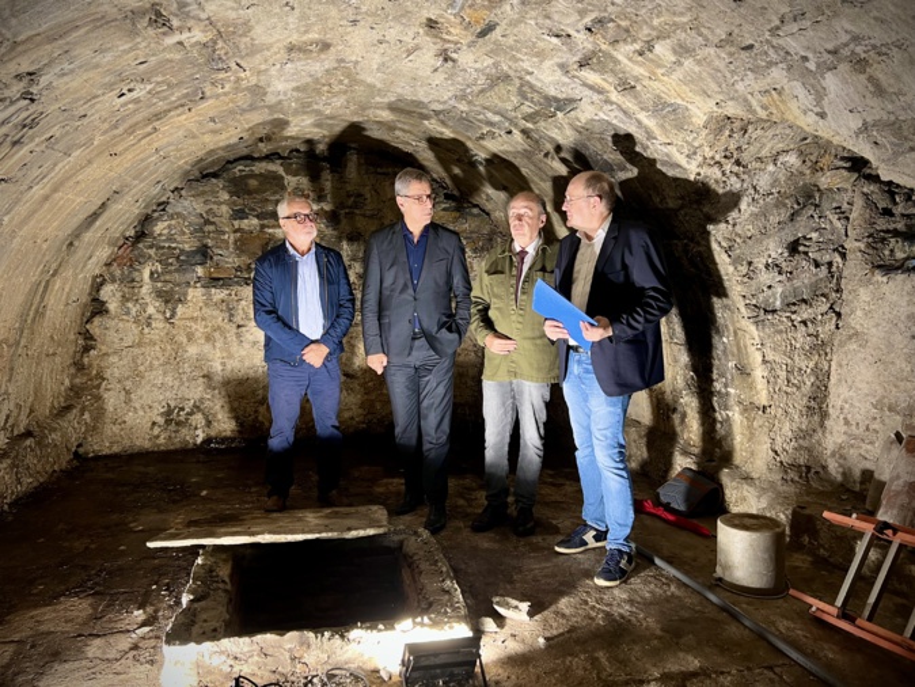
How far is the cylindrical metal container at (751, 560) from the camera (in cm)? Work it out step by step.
Endpoints: (750, 513), (750, 596)
Actual size ≈ 33.9 cm
Apparent size = 596 - 513 = 83 px
Focal length ≈ 630 px
Distance from the camera = focal length · actual size / apparent size = 630 · 33.9 / 83 = 257.3 cm
